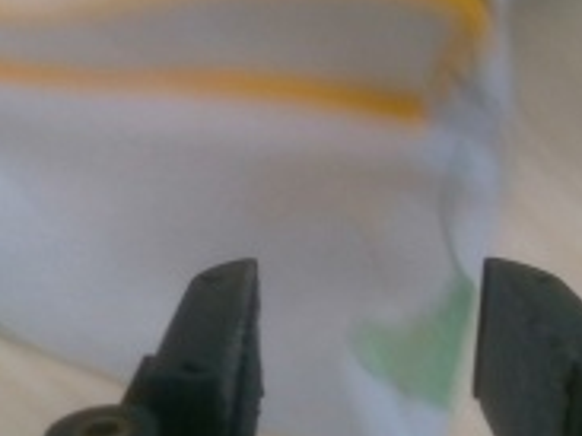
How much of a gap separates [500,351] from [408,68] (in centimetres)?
10.1

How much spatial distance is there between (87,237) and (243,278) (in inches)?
3.27

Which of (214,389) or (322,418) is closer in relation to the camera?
(214,389)

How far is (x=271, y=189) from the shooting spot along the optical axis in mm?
174

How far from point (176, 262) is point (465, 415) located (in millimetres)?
79

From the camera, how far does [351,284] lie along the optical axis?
16.9 cm

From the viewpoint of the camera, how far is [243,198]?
173 millimetres

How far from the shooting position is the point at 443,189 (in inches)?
6.82

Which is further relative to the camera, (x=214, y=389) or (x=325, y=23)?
(x=325, y=23)

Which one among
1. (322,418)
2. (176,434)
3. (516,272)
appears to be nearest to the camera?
(176,434)

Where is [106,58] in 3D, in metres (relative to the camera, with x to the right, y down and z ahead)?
(-0.046, -0.039, 0.177)

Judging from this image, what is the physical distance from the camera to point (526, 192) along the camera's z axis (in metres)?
0.172

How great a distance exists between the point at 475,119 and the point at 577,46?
0.109 feet

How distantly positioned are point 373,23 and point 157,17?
0.177ft

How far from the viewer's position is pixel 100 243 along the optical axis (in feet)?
0.553

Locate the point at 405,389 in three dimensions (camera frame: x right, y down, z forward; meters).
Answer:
(0.027, 0.041, 0.163)

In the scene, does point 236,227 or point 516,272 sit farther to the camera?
point 236,227

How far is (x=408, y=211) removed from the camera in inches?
6.78

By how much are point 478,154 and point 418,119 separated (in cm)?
1.8

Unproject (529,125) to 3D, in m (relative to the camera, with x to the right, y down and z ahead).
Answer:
(0.060, -0.023, 0.175)

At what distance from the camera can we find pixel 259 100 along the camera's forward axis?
178 mm

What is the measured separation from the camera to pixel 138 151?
6.86 inches

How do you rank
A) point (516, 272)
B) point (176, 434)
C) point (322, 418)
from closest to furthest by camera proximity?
1. point (176, 434)
2. point (516, 272)
3. point (322, 418)
